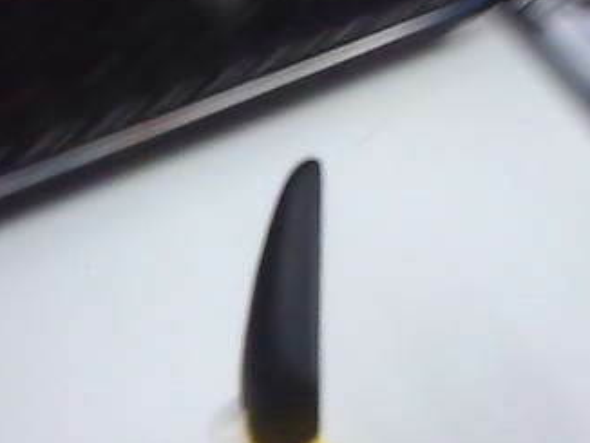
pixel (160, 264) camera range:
0.28 m
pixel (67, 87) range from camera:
0.28 m
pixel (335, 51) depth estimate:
0.33 m
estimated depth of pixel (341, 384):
0.25 m
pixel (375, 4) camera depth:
0.35 m
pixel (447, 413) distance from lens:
0.25 m
